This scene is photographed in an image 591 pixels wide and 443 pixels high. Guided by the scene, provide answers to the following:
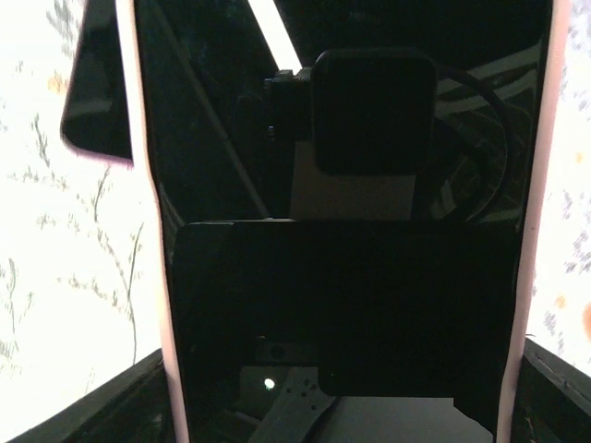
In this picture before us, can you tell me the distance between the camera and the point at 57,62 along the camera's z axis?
21.3 centimetres

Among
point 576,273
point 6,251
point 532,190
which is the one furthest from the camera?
point 576,273

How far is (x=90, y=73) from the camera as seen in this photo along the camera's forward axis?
0.212 metres

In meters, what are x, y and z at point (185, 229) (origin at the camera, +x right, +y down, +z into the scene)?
(-0.020, 0.001, 0.074)

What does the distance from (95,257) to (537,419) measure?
0.204 meters

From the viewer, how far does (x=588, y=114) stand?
0.365 metres

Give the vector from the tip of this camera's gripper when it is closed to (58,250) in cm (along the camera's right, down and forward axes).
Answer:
(-12.6, -2.1, 10.9)

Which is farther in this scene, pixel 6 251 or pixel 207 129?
pixel 6 251

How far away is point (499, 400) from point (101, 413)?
2.87 inches

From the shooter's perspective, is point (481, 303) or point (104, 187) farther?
point (104, 187)

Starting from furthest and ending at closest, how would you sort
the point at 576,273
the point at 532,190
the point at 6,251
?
the point at 576,273 → the point at 6,251 → the point at 532,190

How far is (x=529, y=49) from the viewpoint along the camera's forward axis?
0.060 meters

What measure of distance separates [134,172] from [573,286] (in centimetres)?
36.3

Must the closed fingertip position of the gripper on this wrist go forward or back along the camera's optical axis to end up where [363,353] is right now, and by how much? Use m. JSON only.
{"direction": "back", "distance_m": 0.017}

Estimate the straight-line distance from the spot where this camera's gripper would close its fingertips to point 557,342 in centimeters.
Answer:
31.7

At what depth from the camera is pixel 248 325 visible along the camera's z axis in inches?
3.07

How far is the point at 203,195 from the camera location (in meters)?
0.073

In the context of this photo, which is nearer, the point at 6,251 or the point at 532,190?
the point at 532,190

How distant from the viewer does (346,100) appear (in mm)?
65

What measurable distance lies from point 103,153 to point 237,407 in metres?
0.169

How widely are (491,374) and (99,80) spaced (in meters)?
0.221

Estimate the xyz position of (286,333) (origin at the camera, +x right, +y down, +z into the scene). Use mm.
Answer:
(-1, 22, 78)

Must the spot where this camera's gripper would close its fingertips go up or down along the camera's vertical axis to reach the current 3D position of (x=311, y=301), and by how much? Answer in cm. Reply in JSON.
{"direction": "up", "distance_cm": 2.0}

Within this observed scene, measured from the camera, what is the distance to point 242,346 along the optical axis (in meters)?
0.079

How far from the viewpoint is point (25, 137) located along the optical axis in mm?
204

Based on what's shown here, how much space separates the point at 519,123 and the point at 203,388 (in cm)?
8.2

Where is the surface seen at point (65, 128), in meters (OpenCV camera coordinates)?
(-0.113, -0.046, 0.207)
